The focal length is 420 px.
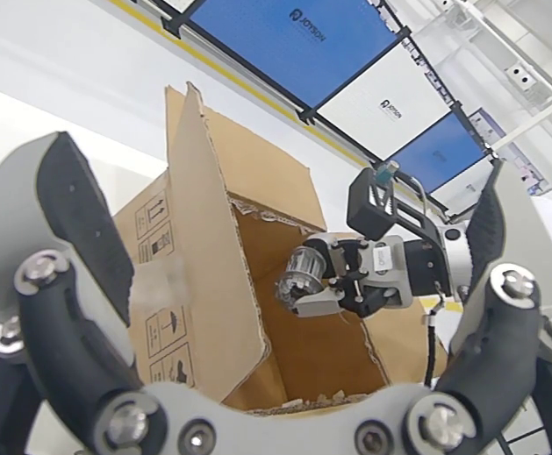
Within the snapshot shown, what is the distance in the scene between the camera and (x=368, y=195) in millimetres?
369

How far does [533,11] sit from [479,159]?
3406 millimetres

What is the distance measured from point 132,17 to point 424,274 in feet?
7.83

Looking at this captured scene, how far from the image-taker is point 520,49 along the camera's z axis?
6.07 meters

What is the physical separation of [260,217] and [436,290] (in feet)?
0.76

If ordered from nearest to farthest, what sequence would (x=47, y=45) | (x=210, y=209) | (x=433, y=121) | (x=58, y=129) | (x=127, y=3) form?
1. (x=210, y=209)
2. (x=58, y=129)
3. (x=47, y=45)
4. (x=127, y=3)
5. (x=433, y=121)

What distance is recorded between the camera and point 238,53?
9.224 feet

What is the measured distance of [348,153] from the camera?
158.89 inches

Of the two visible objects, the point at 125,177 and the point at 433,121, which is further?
the point at 433,121

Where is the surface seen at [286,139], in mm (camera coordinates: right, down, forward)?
(83, -636, 2998)

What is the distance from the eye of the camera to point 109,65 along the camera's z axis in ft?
6.03

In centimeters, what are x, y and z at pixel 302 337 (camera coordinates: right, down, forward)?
(4.0, 15.9, 65.2)

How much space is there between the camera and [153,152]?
1.77 meters

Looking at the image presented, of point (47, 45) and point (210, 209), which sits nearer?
point (210, 209)

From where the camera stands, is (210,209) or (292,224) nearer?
(210,209)

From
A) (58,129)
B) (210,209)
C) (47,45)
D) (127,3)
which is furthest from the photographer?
(127,3)

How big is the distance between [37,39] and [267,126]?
1.57m

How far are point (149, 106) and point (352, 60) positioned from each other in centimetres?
185.3

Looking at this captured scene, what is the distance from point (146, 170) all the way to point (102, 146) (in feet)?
0.26

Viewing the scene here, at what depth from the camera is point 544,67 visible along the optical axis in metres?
6.01

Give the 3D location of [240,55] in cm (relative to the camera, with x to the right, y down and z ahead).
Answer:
(-24.9, -122.3, 283.9)

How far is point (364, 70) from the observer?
10.602 ft

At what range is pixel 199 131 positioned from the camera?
0.36 meters
